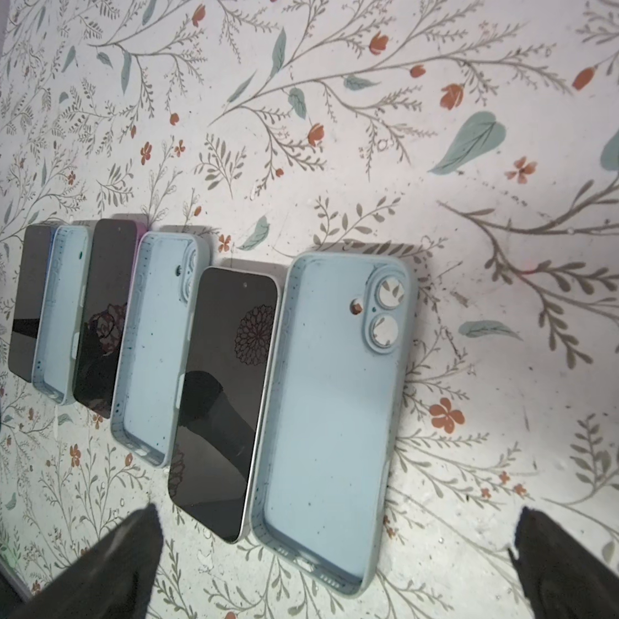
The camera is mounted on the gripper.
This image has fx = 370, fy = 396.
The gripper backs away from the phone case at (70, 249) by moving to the right.
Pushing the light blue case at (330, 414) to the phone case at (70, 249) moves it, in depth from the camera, farther
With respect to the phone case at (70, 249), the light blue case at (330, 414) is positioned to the right in the frame.
